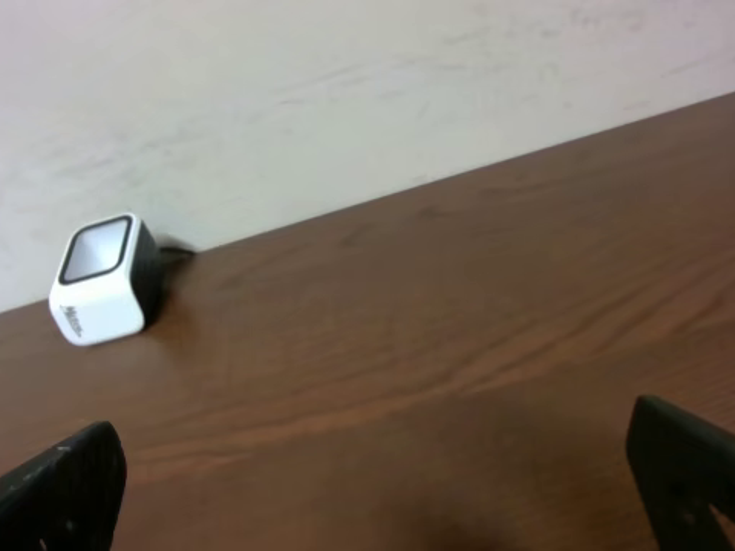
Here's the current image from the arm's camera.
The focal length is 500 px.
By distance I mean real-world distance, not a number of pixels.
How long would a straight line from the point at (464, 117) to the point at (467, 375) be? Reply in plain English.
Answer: It's about 0.340 metres.
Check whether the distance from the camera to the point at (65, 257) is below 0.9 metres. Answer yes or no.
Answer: yes
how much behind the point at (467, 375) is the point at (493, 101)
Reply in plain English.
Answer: 0.226 metres, approximately.
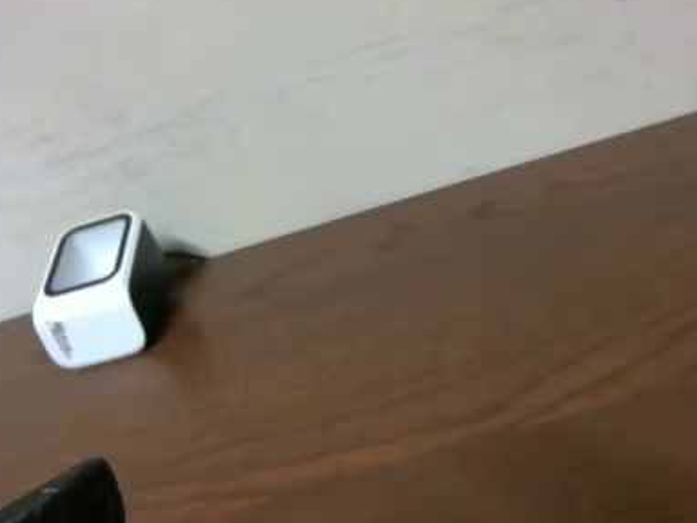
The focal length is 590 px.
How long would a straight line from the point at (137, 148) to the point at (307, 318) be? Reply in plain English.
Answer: It's about 0.251 metres.
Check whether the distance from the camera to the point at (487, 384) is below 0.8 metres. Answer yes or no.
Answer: yes
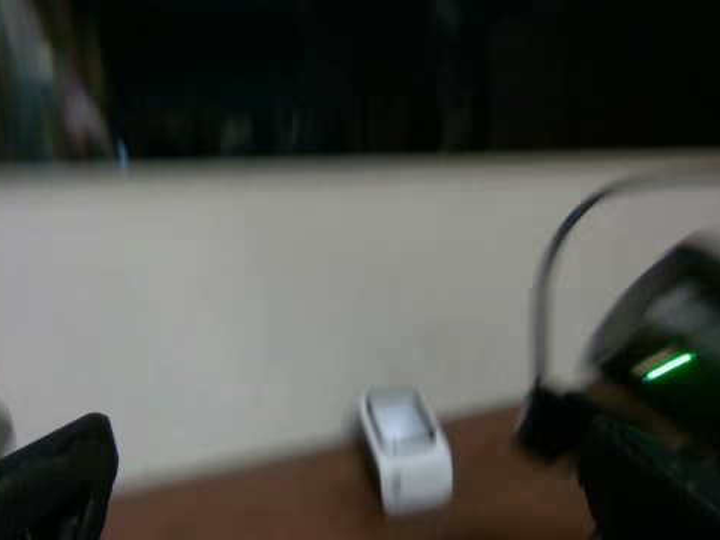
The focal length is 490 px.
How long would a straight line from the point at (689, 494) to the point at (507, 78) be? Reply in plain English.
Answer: It's about 0.731 metres.
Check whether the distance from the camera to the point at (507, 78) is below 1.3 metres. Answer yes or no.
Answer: yes
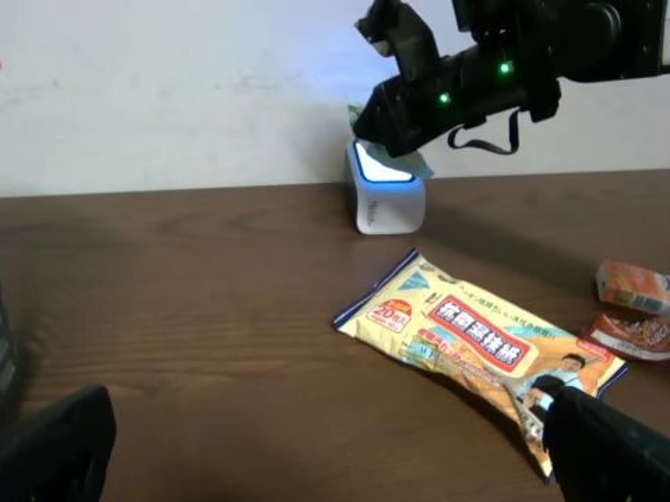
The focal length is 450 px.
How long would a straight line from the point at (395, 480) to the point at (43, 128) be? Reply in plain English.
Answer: It's about 0.560 metres.
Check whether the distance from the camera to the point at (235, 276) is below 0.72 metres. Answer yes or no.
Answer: yes
